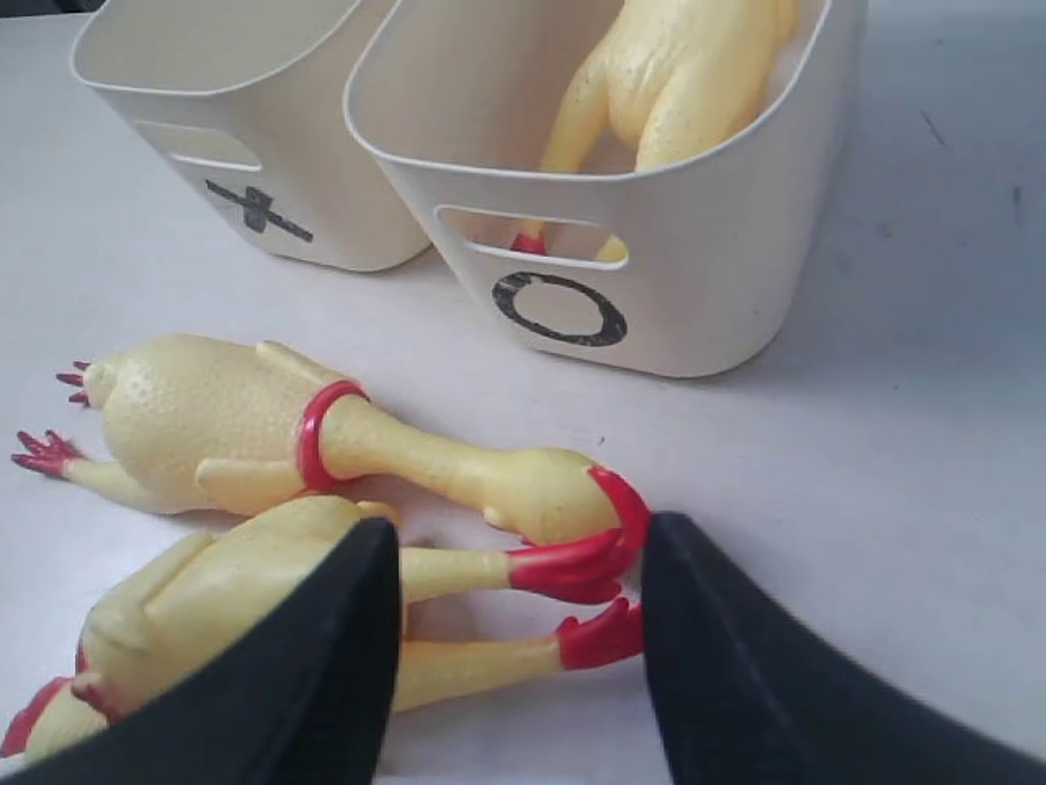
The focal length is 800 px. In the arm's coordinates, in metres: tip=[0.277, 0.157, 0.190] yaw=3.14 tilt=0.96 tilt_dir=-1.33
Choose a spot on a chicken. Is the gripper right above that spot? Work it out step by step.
Chicken: at (677, 74)
Going straight down, the gripper lands at: (698, 746)
Error right in the image ≈ 0.030 m (as if seen from straight overhead; perspective puts the point's pixel left of the landing spot)
Error up in the image ≈ 0.253 m
Image right, in the arm's axes = (cos(yaw), sin(yaw)) = (cos(3.14), sin(3.14)) = (-1.000, 0.002)
Image up, in the arm's axes = (-sin(yaw), cos(yaw)) = (-0.002, -1.000)
Move = error right * image right + error up * image up = 0.030 * (-1.000, 0.002) + 0.253 * (-0.002, -1.000) = (-0.031, -0.253) m
Goal = tip + move = (0.277, 0.157) + (-0.031, -0.253) = (0.246, -0.096) m
Length of the move = sqrt((-0.031)^2 + (-0.253)^2) = 0.255 m
Lined up (within 0.02 m)? 0.255 >= 0.02, so no
